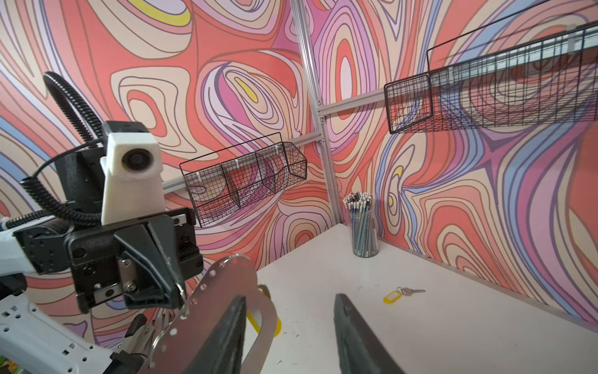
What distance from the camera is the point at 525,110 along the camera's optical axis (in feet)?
1.267

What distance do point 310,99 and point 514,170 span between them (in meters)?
0.631

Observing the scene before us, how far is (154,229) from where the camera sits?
18.0 centimetres

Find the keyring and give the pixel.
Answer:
(404, 291)

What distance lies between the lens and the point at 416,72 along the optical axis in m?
0.523

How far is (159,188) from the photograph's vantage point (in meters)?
0.203

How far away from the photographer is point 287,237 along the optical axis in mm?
871

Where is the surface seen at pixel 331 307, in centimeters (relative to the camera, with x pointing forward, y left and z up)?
(53.9, -11.6, -29.2)

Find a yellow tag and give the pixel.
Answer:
[256,320]

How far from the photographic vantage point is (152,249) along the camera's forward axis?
164 millimetres

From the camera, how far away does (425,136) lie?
1.810 feet

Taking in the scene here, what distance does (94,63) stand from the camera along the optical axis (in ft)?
1.795

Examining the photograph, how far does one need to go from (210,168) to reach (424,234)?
0.690 meters

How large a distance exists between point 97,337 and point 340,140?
98.7 cm

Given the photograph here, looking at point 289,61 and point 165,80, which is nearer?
point 165,80

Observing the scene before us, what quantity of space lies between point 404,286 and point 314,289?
23.8 cm

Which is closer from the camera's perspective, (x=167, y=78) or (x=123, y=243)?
(x=123, y=243)

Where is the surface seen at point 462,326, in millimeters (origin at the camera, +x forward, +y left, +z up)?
(419, -355, -262)

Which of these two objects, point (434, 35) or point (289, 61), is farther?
point (289, 61)
